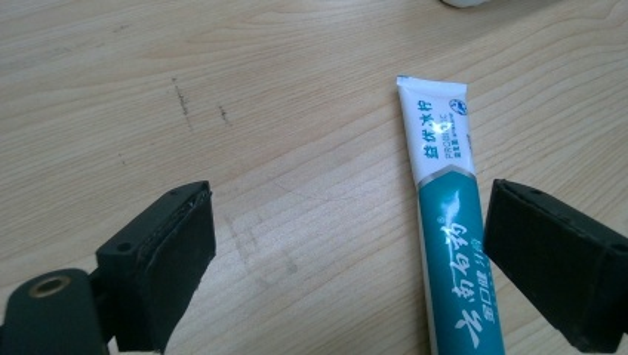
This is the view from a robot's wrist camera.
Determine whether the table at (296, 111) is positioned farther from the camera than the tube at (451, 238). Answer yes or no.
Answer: yes
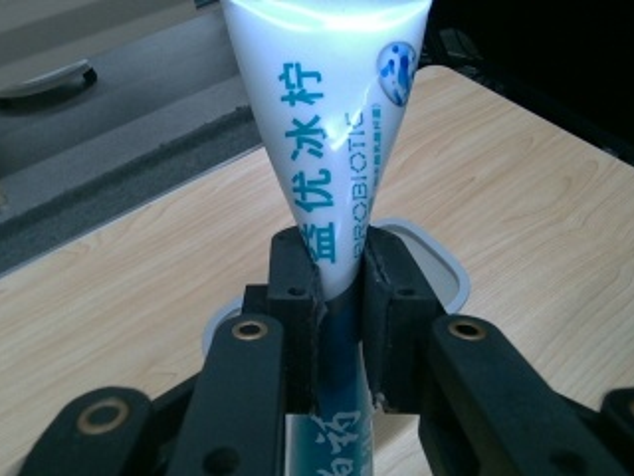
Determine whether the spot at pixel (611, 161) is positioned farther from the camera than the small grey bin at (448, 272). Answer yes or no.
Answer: yes
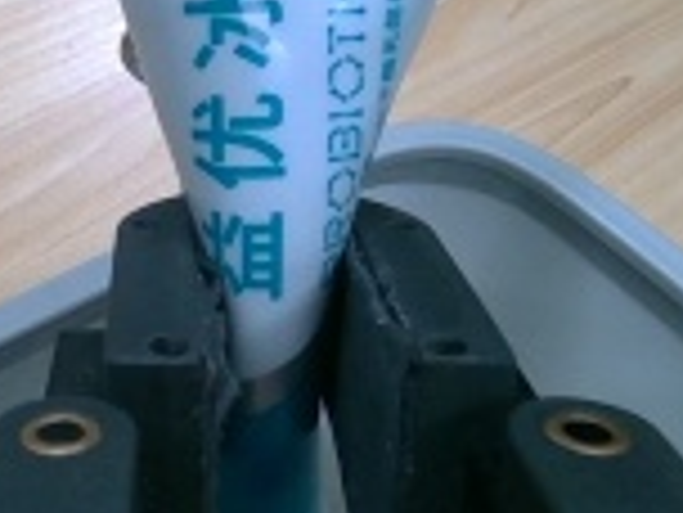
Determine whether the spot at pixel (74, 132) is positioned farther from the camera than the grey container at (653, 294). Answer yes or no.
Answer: yes
